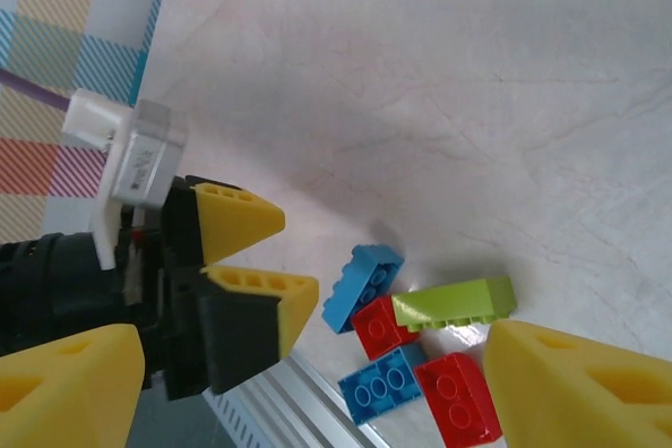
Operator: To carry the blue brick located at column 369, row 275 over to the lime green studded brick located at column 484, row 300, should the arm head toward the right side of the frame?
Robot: yes
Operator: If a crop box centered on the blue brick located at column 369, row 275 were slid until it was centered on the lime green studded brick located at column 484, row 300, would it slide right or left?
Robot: right
